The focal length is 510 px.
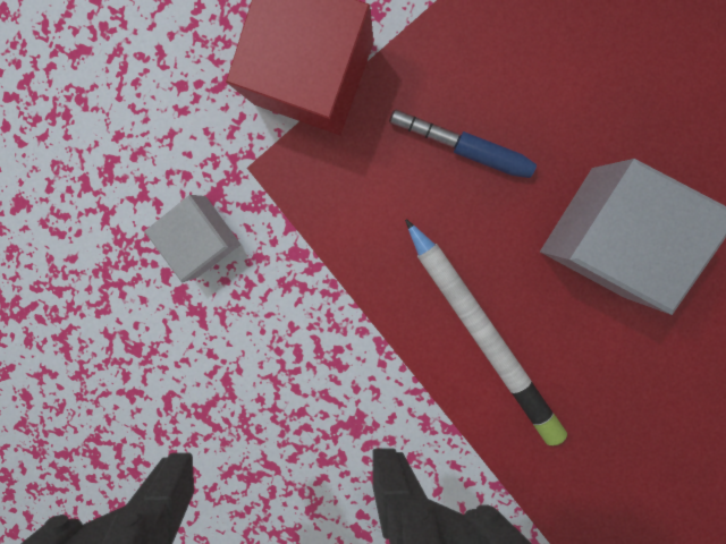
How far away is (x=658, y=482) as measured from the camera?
9.10 inches

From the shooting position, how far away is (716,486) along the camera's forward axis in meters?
0.230

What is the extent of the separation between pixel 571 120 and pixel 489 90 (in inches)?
1.39

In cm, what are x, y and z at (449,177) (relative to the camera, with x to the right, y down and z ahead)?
(3.7, -4.1, 22.1)

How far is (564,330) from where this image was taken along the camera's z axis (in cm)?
22.6

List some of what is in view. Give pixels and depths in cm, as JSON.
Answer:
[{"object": "plug", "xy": [467, 145], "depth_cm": 21.0}, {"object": "block", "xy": [192, 237], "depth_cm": 20.8}, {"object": "cube", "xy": [640, 234], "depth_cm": 18.1}, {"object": "pen", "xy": [488, 338], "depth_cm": 21.8}]

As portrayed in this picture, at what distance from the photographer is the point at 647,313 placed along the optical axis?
0.223 metres

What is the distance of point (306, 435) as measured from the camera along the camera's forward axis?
9.36 inches

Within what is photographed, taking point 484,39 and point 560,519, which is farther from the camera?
point 560,519

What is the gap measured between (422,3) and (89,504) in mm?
286

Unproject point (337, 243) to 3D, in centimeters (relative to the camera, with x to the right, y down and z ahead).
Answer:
(-1.2, -1.3, 22.6)

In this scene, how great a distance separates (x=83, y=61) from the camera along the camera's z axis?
0.223m

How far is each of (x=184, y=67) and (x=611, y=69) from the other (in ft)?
0.591

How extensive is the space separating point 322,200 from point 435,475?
136mm

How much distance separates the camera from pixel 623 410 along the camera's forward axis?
22.8 cm

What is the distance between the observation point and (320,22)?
177mm
